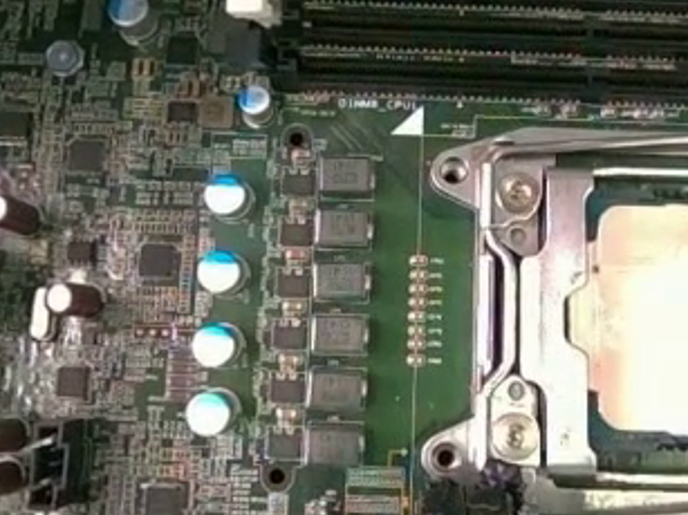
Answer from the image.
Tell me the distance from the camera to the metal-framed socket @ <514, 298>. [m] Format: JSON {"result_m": 0.173}
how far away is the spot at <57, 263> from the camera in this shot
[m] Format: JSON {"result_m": 0.185}
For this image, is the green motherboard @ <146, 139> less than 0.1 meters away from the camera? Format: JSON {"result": false}
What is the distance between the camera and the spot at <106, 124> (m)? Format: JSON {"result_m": 0.187}
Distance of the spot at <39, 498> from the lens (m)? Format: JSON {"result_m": 0.170}
